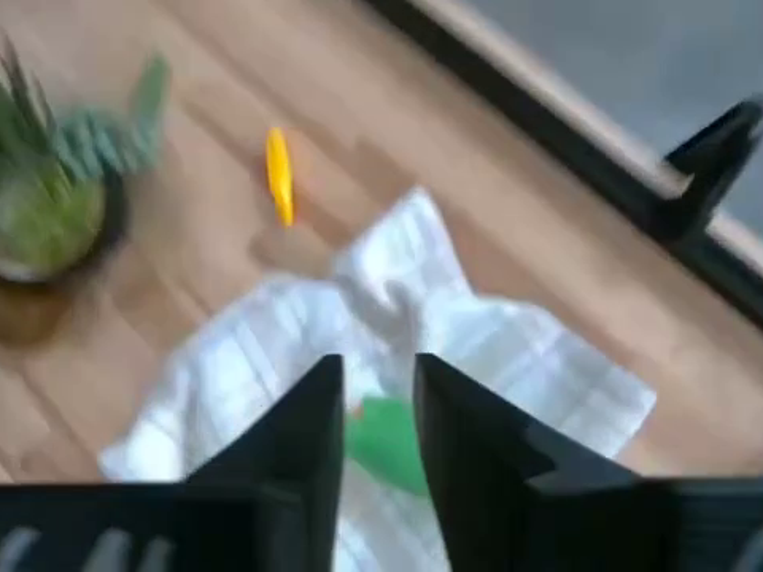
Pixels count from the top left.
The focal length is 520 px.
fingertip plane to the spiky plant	200 mm.
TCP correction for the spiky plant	Left by 190 mm, up by 23 mm.
